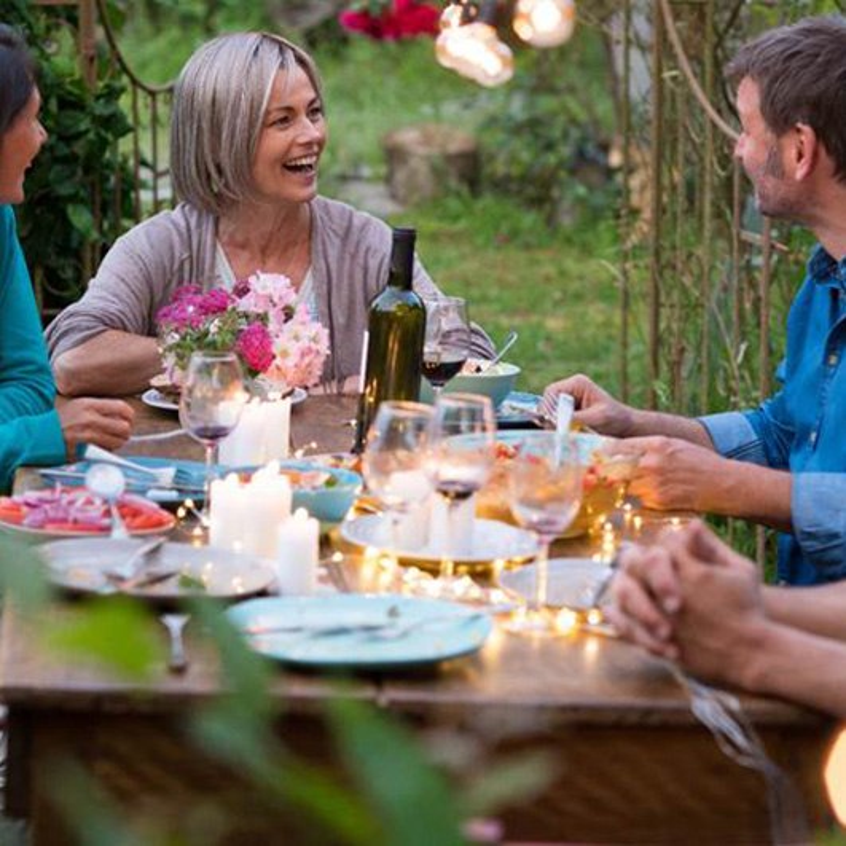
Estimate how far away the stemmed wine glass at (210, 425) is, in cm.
372.5
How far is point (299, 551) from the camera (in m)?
3.291
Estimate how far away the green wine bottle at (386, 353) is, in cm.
448.4
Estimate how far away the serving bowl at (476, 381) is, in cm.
492.7
